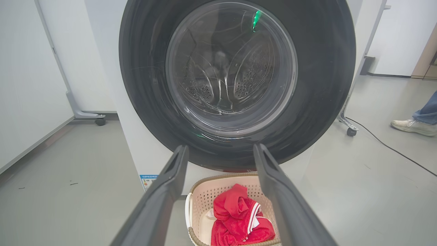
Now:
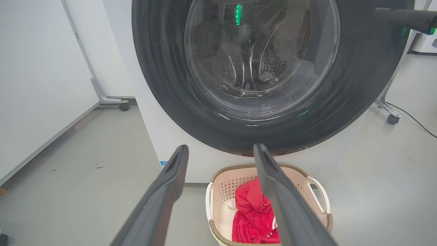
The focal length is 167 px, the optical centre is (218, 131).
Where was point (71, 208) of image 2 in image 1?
[43, 227]
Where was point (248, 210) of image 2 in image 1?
[225, 218]
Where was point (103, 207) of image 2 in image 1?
[78, 224]
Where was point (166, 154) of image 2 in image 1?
[146, 168]
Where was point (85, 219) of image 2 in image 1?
[59, 237]
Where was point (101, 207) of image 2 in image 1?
[76, 224]
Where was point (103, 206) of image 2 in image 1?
[78, 223]
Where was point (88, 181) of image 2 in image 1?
[62, 198]
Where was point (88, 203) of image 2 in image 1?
[62, 220]
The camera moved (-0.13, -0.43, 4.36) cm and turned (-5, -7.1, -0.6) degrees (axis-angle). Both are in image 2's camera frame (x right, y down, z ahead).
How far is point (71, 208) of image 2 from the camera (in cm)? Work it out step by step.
Match in image 1: (43, 227)
Lens distortion: too large to triangulate
Depth ≈ 44.8 cm
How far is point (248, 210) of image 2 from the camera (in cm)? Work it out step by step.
Match in image 1: (225, 218)
Lens distortion: small
With the camera's turn undone = (225, 218) rotated by (5, 7.1, 0.6) degrees = (244, 201)
Shift in y = 201 - 210 = -9 px, too small to triangulate
Depth ≈ 45.9 cm
